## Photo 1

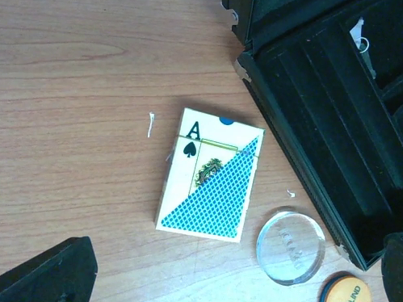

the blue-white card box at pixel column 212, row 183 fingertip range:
14 cm
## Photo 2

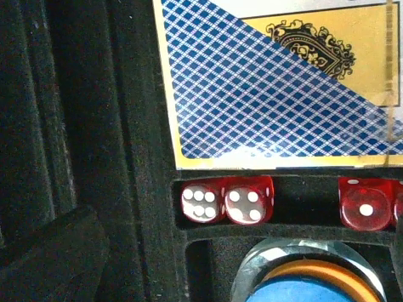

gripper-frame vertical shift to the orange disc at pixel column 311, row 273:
down: 3 cm
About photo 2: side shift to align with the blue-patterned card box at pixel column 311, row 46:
right: 2 cm
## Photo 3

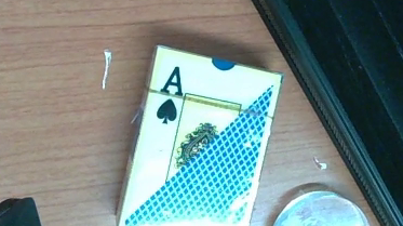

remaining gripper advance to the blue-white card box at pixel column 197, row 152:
10 cm
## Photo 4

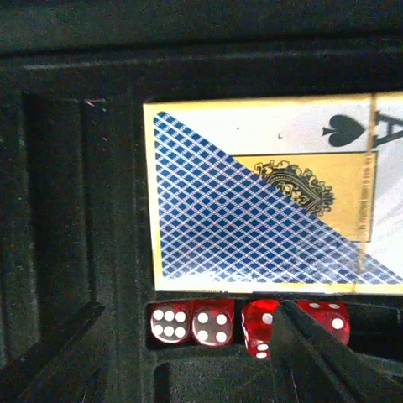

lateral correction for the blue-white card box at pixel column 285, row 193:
right
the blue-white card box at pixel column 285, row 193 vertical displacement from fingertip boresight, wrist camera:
up: 3 cm
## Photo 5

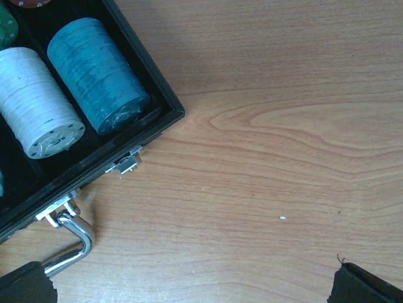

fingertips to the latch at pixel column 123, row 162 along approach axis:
9 cm
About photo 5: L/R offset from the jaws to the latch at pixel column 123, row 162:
left: 4 cm
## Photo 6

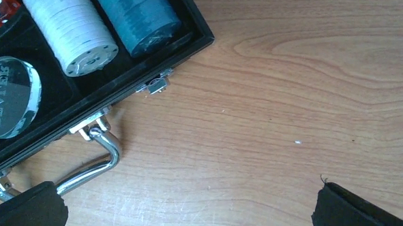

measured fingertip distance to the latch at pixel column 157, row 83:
9 cm
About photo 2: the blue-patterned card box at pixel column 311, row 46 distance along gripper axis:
2 cm
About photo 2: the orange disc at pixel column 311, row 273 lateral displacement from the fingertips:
right: 2 cm
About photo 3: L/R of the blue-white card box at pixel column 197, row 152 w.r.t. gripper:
left
